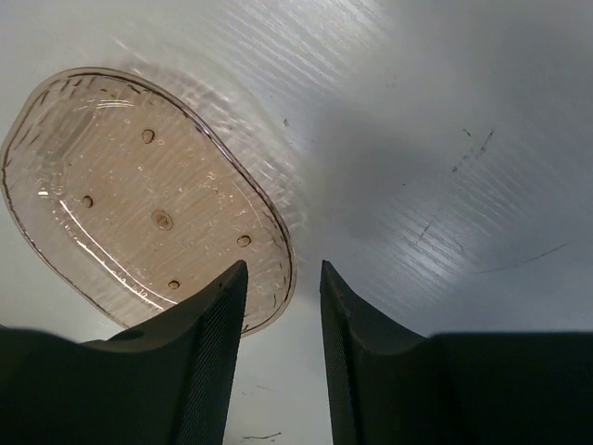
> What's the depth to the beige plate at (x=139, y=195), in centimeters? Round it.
about 18 centimeters
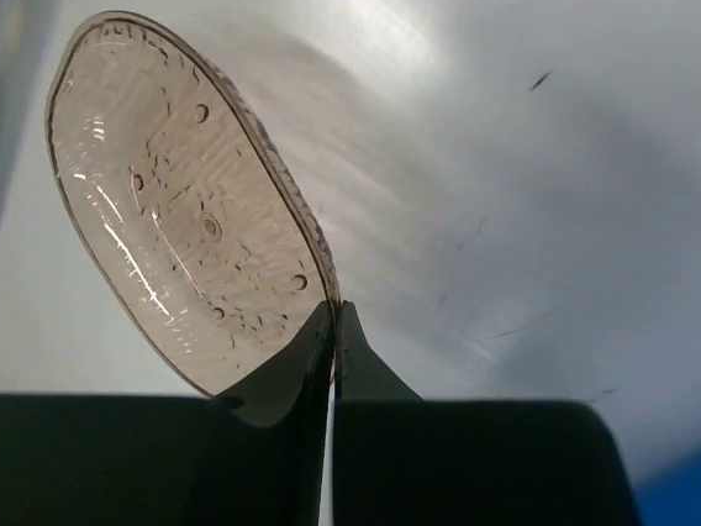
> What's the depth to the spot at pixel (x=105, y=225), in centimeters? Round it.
about 18 centimeters
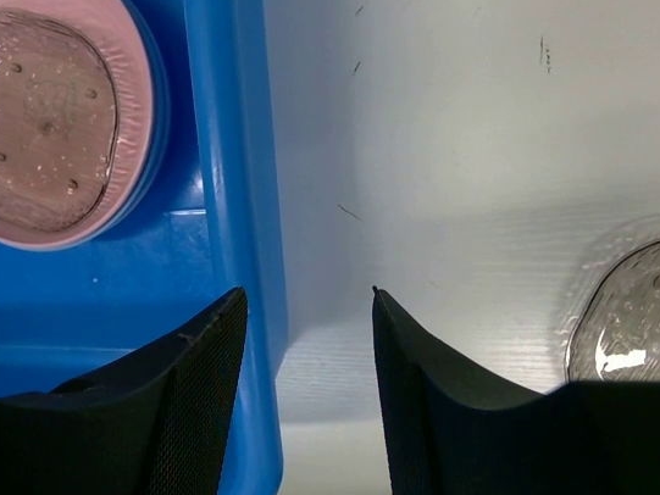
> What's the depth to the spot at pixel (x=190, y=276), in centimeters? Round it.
about 36 centimeters
